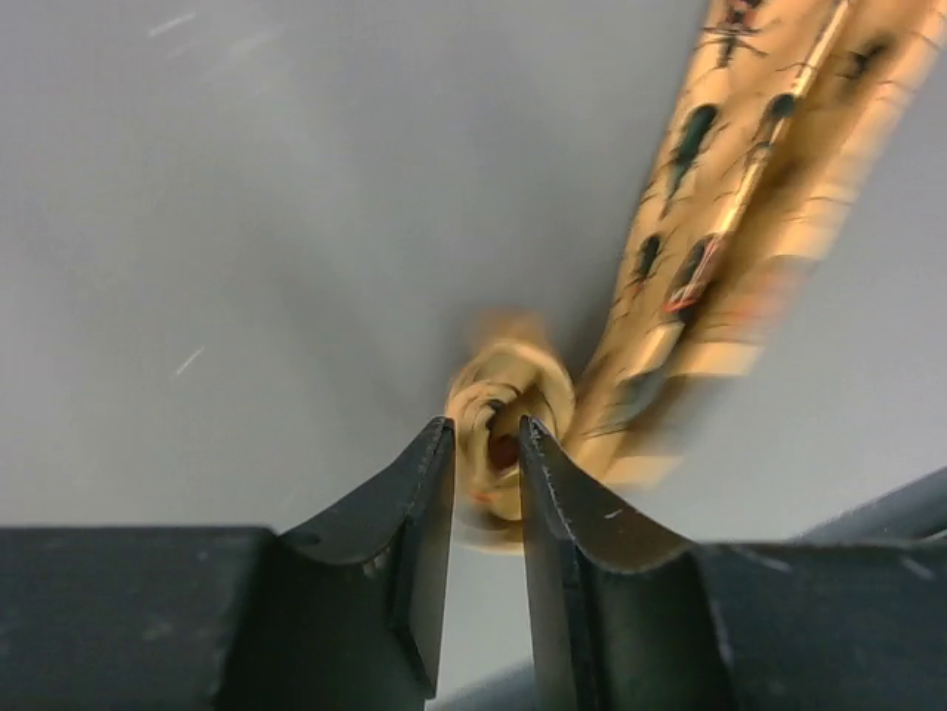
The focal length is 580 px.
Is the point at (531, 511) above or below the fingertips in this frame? In the frame, the point at (531, 511) is below the fingertips.
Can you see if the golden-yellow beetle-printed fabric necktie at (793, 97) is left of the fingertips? No
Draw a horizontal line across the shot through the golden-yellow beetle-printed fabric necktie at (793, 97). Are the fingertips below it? Yes.
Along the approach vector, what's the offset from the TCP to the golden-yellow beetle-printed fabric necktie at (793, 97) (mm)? Around 61 mm to go.
